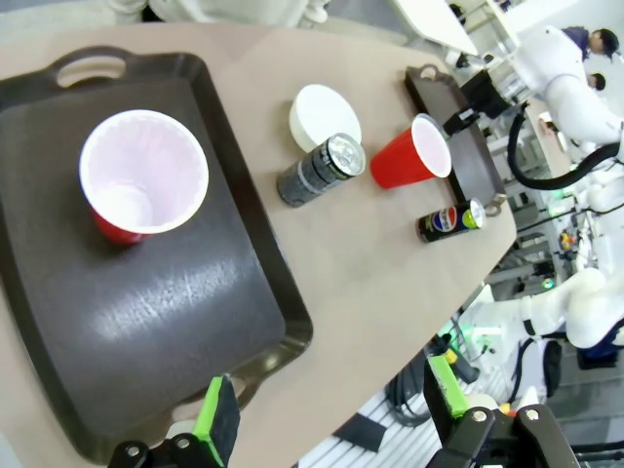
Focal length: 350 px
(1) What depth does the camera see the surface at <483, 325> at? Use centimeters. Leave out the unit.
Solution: 89.3
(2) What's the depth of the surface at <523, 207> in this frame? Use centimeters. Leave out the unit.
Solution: 229.5
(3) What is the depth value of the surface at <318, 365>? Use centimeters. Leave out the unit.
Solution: 41.7
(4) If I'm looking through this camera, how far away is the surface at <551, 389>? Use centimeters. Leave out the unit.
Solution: 197.1
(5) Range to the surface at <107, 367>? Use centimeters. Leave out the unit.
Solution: 27.2
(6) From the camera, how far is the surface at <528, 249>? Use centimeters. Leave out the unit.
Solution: 242.5
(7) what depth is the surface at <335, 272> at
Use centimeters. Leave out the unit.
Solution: 47.2
